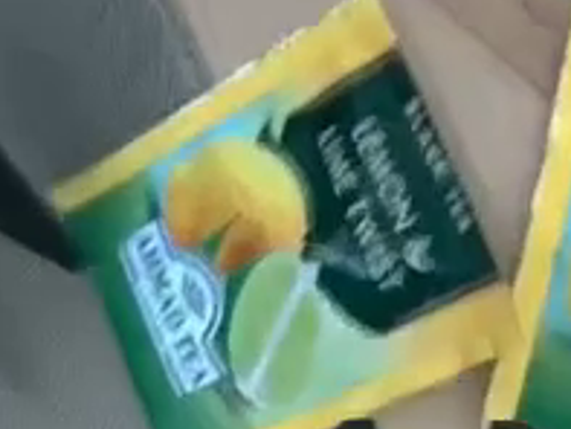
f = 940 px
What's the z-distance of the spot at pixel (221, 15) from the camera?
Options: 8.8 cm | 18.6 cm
18.6 cm
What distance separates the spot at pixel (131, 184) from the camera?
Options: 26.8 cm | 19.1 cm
19.1 cm
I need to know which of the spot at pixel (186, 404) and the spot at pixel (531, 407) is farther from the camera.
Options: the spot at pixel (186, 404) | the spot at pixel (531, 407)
the spot at pixel (186, 404)
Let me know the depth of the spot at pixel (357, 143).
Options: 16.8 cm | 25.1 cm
16.8 cm
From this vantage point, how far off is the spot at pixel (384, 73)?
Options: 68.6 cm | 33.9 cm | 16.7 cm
16.7 cm
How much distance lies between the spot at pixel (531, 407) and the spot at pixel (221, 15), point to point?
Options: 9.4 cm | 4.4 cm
9.4 cm
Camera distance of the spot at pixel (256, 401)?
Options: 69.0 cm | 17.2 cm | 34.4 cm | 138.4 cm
17.2 cm
